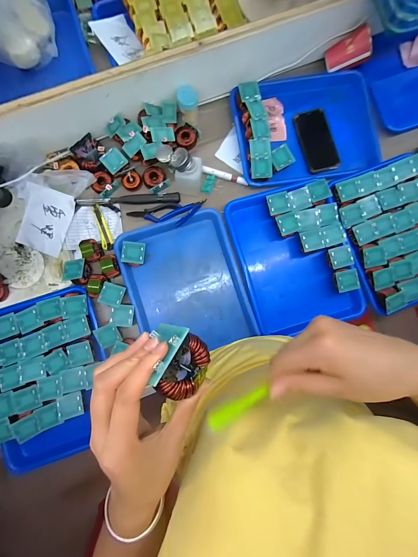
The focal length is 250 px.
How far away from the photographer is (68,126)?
53.3cm

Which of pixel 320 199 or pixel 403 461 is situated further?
pixel 320 199

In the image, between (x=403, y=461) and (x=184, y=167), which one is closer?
(x=403, y=461)

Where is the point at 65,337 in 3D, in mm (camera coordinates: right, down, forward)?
(-290, 119, 494)

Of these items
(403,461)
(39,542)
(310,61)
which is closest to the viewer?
(403,461)

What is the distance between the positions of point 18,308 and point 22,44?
563 mm

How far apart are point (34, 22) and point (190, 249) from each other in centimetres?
58.4

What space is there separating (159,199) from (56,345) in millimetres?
379

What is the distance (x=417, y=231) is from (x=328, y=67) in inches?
17.97

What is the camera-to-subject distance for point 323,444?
0.19 metres

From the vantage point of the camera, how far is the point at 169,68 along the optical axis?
1.915 ft

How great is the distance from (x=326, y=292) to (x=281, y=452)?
1.491 feet

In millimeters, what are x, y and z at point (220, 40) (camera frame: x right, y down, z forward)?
(23, -464, 478)

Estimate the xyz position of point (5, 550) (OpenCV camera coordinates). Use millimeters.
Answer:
(-1006, 1342, 1211)

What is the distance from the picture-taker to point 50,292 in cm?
52.9

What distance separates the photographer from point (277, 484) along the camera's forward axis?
0.18 metres

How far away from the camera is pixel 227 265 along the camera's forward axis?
562 mm

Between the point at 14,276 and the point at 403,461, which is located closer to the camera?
the point at 403,461

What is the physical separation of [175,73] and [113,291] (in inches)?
21.78

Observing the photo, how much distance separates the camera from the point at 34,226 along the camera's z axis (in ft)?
1.73

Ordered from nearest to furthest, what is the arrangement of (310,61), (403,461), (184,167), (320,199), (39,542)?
1. (403,461)
2. (184,167)
3. (320,199)
4. (310,61)
5. (39,542)

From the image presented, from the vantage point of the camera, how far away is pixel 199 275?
57.5cm

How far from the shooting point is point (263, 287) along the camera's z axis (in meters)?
0.57
